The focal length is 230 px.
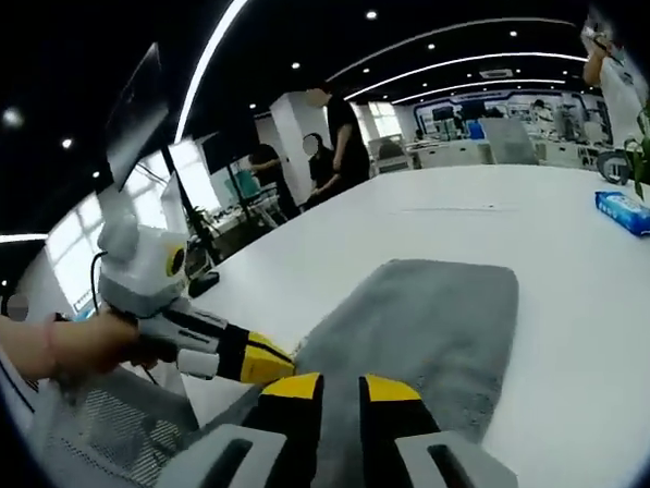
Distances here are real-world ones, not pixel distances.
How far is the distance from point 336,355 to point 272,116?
15.890ft

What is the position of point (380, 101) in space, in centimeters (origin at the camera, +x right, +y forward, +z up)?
(142.9, 524.7, 389.7)

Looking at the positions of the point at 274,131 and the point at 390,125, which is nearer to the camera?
the point at 274,131

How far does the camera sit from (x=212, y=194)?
383.0cm

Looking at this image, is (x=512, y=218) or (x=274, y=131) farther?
(x=274, y=131)

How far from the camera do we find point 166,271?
0.143m

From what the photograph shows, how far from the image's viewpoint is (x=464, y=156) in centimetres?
207.1

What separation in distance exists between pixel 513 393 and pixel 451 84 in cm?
683.0

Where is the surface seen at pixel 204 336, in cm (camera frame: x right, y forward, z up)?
(-9.5, 15.1, -6.9)

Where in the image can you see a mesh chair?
(99, 444)

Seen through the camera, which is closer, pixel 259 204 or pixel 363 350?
pixel 363 350

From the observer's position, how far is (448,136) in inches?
175.91

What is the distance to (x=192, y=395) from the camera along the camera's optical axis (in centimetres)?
19.9

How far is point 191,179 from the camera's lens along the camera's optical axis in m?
3.575

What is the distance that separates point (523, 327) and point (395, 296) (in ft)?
0.471

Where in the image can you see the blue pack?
[626, 211]

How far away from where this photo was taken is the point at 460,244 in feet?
1.003

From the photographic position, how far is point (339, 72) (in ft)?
11.562

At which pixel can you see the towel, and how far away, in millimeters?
(437,316), 196 millimeters

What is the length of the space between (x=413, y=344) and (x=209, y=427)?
0.696 ft
